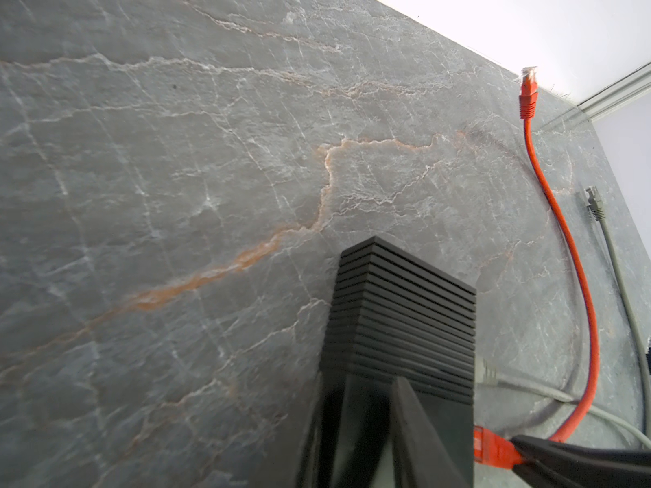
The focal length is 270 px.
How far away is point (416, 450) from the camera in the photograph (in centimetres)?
6.6

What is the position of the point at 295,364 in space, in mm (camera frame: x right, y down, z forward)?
(-11, 45, 112)

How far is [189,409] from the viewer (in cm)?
9.4

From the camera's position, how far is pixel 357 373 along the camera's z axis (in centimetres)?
9.0

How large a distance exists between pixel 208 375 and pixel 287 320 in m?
0.032

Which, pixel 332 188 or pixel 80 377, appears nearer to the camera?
pixel 80 377

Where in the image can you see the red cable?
(589, 303)

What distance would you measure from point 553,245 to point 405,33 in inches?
9.11

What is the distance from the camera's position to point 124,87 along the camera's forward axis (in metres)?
0.111

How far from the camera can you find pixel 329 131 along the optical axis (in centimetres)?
15.3

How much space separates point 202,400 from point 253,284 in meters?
0.039

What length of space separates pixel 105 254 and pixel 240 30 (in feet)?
0.387

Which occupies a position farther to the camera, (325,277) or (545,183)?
(545,183)

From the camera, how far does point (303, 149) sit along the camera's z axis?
141 mm

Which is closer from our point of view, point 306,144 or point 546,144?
point 306,144

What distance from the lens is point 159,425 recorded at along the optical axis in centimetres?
8.9

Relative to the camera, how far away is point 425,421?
7.4 cm

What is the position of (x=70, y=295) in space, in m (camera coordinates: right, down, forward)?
(-0.074, 0.014, 0.089)
